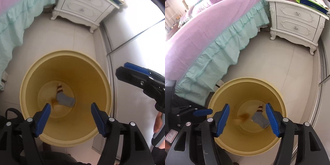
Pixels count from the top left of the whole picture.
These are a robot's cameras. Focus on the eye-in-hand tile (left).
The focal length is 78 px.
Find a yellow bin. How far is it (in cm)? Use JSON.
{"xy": [103, 81], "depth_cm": 26.9}
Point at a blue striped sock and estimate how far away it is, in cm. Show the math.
Location: (65, 98)
Edge pixels: (56, 90), (72, 107)
Size in the image = √((72 − 56)² + (107 − 90)²) = 23 px
True size ≈ 13.4 cm
Depth = focal length × true size / size in the image = 78 × 13.4 / 23 = 45.4 cm
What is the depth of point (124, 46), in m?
0.374
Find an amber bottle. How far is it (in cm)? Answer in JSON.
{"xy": [54, 102], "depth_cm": 43.0}
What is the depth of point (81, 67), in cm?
29.6
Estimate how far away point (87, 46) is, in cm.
63.3
